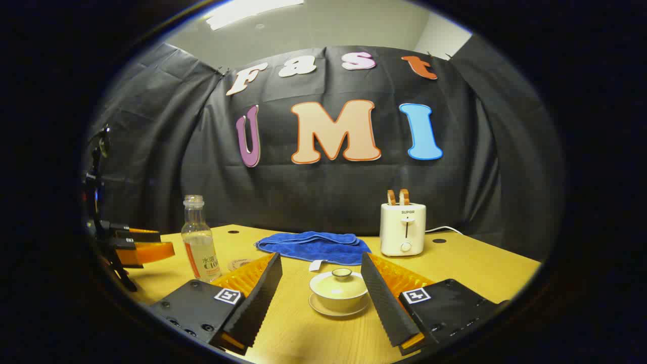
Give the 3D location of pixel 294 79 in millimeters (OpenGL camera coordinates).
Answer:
(-160, 661, -704)

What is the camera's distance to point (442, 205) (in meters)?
0.566

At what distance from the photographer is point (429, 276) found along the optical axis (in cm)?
25.7

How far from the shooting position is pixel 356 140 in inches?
25.24

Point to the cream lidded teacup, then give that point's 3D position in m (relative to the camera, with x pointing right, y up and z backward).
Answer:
(338, 287), at (0.021, -0.156, -0.180)

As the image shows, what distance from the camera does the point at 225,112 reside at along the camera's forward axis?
2.089 feet

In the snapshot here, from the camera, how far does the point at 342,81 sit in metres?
0.668

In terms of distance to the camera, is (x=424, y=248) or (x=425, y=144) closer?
(x=424, y=248)

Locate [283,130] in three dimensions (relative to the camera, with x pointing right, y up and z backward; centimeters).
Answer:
(-17.8, 28.3, -67.4)

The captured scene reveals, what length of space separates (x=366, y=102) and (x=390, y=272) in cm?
74.9

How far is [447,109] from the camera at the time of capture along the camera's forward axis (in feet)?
1.811

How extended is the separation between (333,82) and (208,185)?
2.755 ft

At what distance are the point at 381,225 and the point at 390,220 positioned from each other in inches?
3.33

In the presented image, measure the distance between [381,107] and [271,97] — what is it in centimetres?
55.6

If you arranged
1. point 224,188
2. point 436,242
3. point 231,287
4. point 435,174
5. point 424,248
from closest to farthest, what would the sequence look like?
point 231,287 → point 424,248 → point 436,242 → point 435,174 → point 224,188

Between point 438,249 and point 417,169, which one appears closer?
point 438,249

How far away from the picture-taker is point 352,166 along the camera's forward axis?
65.1cm

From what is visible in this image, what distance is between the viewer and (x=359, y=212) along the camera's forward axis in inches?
26.00
